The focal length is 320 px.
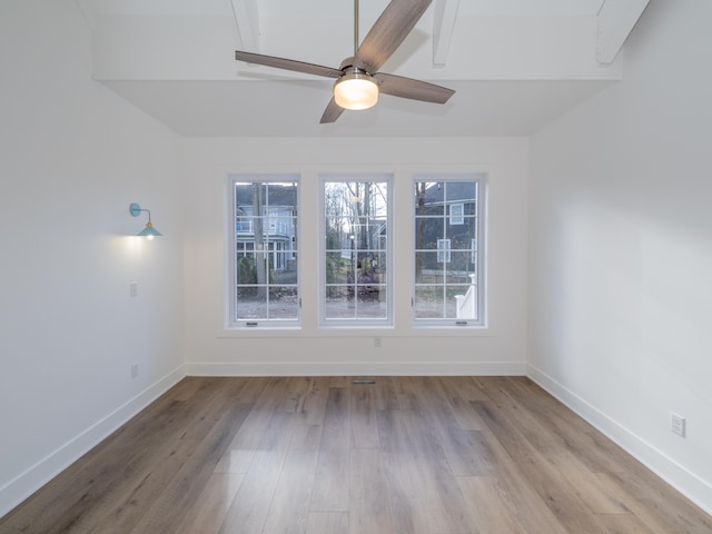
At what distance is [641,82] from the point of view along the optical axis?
211cm

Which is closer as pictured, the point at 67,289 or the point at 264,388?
the point at 67,289

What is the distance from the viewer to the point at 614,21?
2.16m

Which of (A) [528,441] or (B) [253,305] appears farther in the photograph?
(B) [253,305]

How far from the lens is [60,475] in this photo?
6.44ft

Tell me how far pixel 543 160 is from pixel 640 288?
156 centimetres

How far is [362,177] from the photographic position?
3.56 metres

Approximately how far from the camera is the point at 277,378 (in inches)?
133

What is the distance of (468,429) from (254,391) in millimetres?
1945

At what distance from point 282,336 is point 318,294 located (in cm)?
60

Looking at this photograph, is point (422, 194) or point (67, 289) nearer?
point (67, 289)

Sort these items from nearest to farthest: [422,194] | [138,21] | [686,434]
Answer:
[686,434]
[138,21]
[422,194]

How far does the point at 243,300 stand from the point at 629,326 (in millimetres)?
3467

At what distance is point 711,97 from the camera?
1709 millimetres

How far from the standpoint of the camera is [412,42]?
7.41ft

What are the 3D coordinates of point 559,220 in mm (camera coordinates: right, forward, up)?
(1854, 2957, 422)

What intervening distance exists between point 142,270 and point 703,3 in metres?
4.12

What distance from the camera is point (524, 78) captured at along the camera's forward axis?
90.4 inches

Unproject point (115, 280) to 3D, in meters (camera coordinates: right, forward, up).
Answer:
(-1.85, 2.48, -0.11)

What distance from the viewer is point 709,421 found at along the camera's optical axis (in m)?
1.74

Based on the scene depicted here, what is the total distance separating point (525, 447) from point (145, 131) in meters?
3.88

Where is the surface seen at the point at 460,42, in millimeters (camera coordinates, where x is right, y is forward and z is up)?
(726, 2260, 1565)

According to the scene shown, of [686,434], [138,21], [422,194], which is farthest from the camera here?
[422,194]
